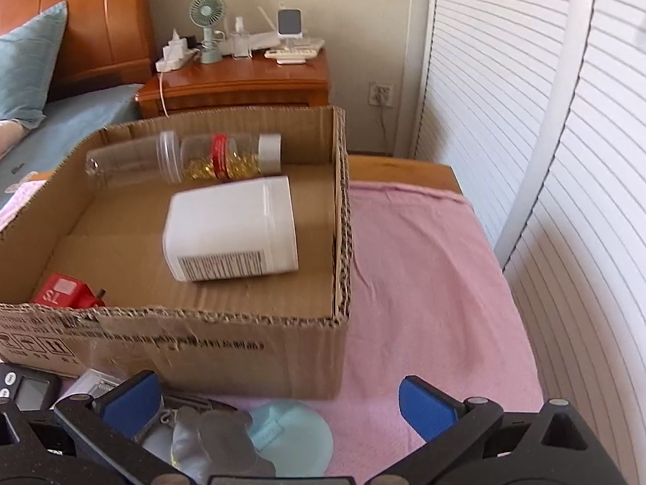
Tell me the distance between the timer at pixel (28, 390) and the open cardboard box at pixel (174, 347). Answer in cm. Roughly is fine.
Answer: 14
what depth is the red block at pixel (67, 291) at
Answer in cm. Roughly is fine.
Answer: 22
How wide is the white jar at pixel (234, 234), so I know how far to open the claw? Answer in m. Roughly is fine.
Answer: 0.08
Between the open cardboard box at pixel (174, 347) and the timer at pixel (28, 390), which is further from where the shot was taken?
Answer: timer
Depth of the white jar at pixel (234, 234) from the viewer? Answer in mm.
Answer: 221
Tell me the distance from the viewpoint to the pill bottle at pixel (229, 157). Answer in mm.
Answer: 312
